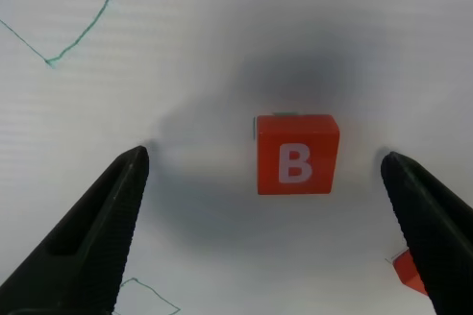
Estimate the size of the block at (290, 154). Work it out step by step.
Physical span ≈ 2.9 cm
Edges: (258, 155), (337, 153)
Span in pixels = sqrt((337 - 258)^2 + (155 - 153)^2) = 79 px
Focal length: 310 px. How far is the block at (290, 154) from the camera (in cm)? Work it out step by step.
Depth = focal length * physical span / span in pixels = 310 * 2.9 / 79 = 11.4 cm
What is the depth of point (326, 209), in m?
0.15
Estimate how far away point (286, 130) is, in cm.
11.2
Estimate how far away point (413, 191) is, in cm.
10.7
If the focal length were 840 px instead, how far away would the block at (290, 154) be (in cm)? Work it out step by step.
Depth = focal length * physical span / span in pixels = 840 * 2.9 / 79 = 30.8 cm
